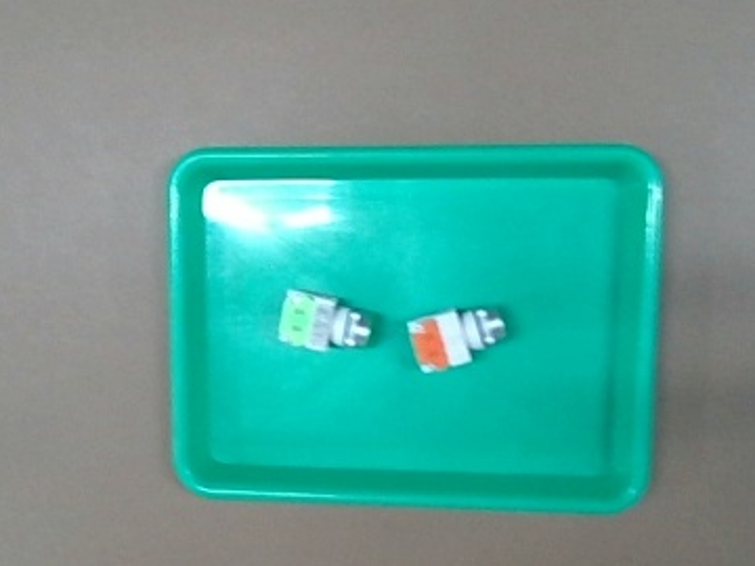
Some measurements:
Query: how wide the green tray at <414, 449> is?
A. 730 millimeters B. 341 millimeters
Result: B
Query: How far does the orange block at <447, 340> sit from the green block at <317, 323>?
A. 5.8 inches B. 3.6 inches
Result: B
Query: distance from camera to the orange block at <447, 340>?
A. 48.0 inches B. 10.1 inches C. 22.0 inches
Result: C
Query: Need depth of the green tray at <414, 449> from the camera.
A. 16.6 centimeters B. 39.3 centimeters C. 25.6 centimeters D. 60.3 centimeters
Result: D
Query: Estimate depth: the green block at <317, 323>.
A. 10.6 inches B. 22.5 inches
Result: B
